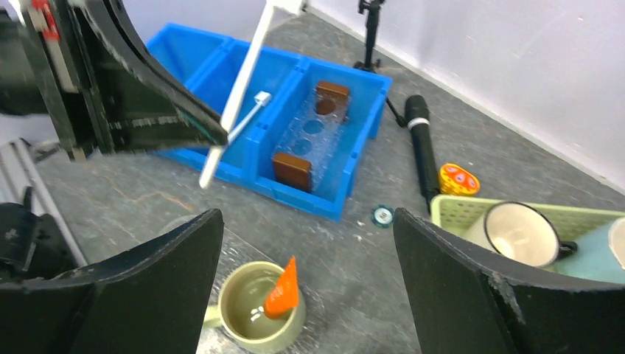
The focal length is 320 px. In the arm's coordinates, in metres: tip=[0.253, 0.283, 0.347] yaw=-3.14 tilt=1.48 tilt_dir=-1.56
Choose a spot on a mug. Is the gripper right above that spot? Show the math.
Mug: at (239, 287)
Where the gripper would land: (318, 329)
Gap right in the image ~ -0.097 m
Gap up in the image ~ 0.038 m
Image right, in the arm's axes = (cos(yaw), sin(yaw)) = (cos(-3.14), sin(-3.14)) = (-1.000, -0.002)
Image up, in the arm's axes = (-sin(yaw), cos(yaw)) = (0.002, -1.000)
Move = gap right * image right + gap up * image up = -0.097 * (-1.000, -0.002) + 0.038 * (0.002, -1.000) = (0.097, -0.038) m
Goal = tip + move = (0.253, 0.283) + (0.097, -0.038) = (0.350, 0.245) m
Length of the move = sqrt(0.097**2 + (-0.038)**2) = 0.104 m
Lined up (within 0.02 m)? 0.104 >= 0.02, so no
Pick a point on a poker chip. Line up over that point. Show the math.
Poker chip: at (382, 215)
Where the gripper would land: (318, 329)
Gap right in the image ~ 0.104 m
Gap up in the image ~ 0.166 m
Image right, in the arm's axes = (cos(yaw), sin(yaw)) = (cos(-3.14), sin(-3.14)) = (-1.000, -0.002)
Image up, in the arm's axes = (-sin(yaw), cos(yaw)) = (0.002, -1.000)
Move = gap right * image right + gap up * image up = 0.104 * (-1.000, -0.002) + 0.166 * (0.002, -1.000) = (-0.104, -0.166) m
Goal = tip + move = (0.253, 0.283) + (-0.104, -0.166) = (0.149, 0.117) m
Length of the move = sqrt((-0.104)**2 + (-0.166)**2) = 0.196 m
Lined up before the move (within 0.02 m)? 0.196 >= 0.02, so no
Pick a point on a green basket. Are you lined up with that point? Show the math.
Green basket: at (456, 210)
Where the gripper would land: (318, 329)
Gap right in the image ~ 0.198 m
Gap up in the image ~ 0.146 m
Image right, in the arm's axes = (cos(yaw), sin(yaw)) = (cos(-3.14), sin(-3.14)) = (-1.000, -0.002)
Image up, in the arm's axes = (-sin(yaw), cos(yaw)) = (0.002, -1.000)
Move = gap right * image right + gap up * image up = 0.198 * (-1.000, -0.002) + 0.146 * (0.002, -1.000) = (-0.198, -0.146) m
Goal = tip + move = (0.253, 0.283) + (-0.198, -0.146) = (0.055, 0.137) m
Length of the move = sqrt((-0.198)**2 + (-0.146)**2) = 0.246 m
Lined up (within 0.02 m)? 0.246 >= 0.02, so no
